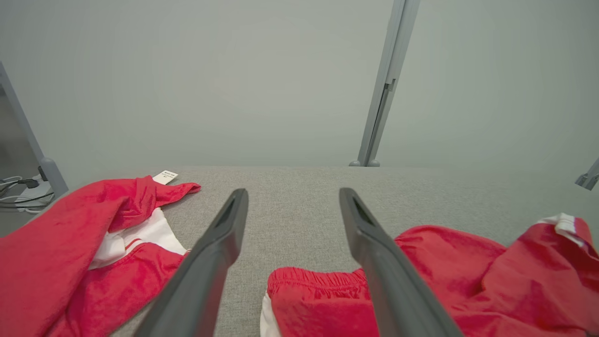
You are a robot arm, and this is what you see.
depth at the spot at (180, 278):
2.4 inches
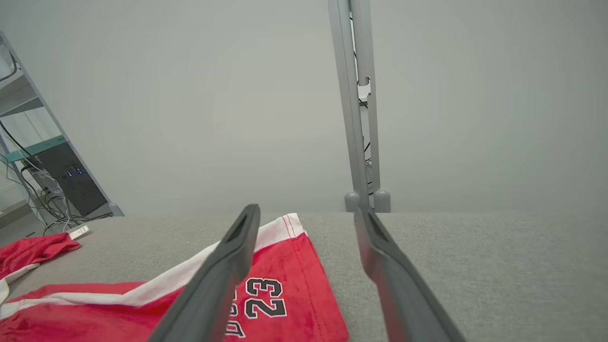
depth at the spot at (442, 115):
18.0 inches
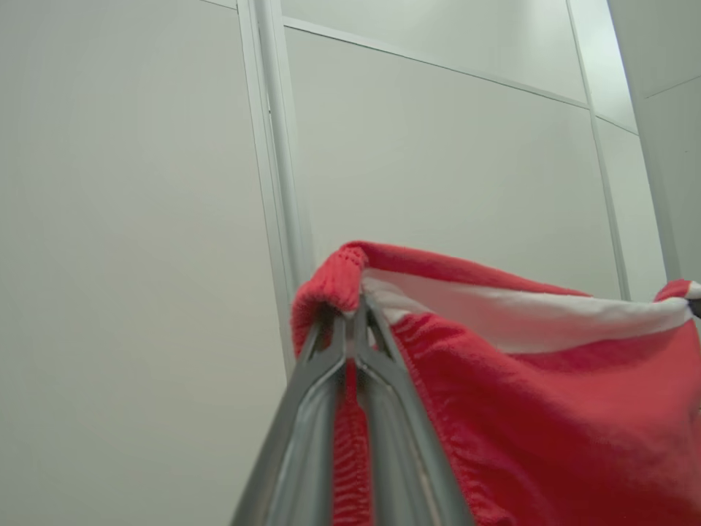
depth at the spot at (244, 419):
18.4 inches
